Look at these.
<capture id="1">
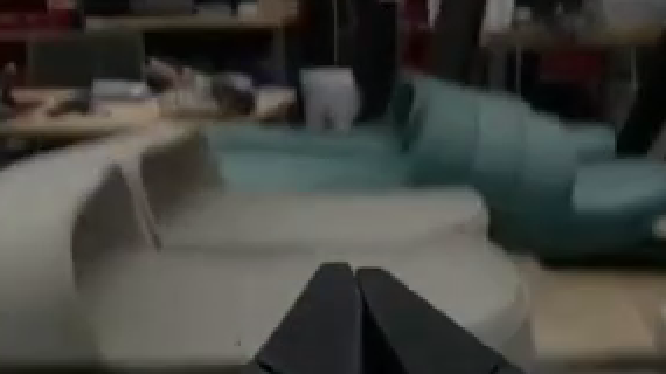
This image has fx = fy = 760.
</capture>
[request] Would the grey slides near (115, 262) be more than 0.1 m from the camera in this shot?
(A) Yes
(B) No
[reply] A
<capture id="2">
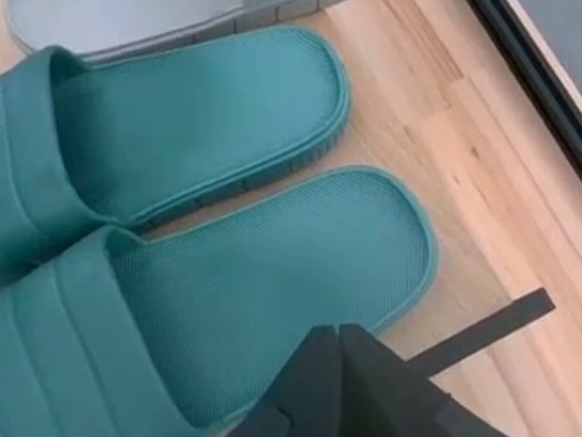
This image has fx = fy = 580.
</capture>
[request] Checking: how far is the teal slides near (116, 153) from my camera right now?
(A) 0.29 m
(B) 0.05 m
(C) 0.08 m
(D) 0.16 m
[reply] A
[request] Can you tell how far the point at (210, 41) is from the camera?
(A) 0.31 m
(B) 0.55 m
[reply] A
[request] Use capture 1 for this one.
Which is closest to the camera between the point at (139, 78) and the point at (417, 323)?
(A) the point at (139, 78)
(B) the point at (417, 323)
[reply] B
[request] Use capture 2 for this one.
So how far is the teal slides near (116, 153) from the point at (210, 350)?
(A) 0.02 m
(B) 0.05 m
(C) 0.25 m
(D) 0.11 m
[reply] D
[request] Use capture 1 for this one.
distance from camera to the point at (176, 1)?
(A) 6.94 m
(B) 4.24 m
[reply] B
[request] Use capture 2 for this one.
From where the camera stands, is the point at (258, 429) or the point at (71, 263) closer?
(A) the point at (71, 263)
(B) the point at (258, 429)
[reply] B
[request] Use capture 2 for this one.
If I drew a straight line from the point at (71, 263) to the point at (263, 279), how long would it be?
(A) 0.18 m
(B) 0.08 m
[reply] B
